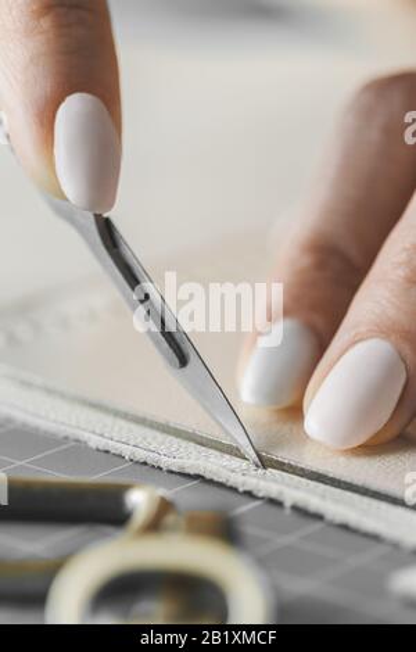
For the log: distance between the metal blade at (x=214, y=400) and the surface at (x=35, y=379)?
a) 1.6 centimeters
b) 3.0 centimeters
b
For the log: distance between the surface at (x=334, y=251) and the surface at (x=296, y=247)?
0.6 centimeters.
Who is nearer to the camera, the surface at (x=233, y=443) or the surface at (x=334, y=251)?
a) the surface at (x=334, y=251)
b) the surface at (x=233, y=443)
b
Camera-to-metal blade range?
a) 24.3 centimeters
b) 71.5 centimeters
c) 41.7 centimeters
a
